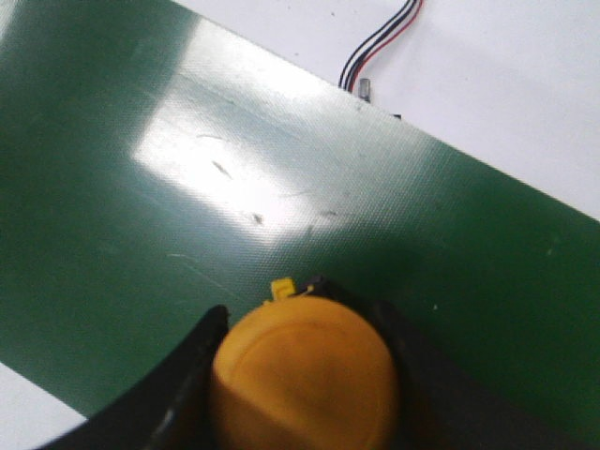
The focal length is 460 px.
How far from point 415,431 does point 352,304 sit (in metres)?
0.084

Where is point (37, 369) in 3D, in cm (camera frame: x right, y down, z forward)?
(-9.1, 5.5, 16.3)

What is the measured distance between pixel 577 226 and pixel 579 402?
0.194ft

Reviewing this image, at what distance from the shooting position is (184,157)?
0.166 m

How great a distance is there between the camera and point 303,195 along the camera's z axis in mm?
163

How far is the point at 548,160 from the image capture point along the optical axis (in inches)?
9.17

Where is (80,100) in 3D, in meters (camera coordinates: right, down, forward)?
(-0.079, -0.041, 0.169)

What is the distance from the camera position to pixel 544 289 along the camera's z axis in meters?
0.159

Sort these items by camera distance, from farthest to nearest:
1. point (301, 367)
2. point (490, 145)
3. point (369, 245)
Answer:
point (490, 145), point (369, 245), point (301, 367)

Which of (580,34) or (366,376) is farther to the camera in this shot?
(580,34)

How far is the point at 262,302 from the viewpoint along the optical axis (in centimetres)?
16.0

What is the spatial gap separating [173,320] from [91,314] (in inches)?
1.16

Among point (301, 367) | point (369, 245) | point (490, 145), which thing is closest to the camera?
point (301, 367)

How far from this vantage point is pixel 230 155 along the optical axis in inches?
6.49

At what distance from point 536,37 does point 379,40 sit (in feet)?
0.265

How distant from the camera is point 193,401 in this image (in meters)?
0.078

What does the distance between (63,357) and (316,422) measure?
0.388ft

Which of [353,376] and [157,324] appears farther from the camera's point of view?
[157,324]

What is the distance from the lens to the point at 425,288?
0.525 feet

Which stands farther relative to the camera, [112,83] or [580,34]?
[580,34]

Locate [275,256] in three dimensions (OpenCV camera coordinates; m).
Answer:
(-0.008, 0.015, 0.163)

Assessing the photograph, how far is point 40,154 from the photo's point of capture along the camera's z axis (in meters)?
0.169

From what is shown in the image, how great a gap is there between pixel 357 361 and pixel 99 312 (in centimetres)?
11.2
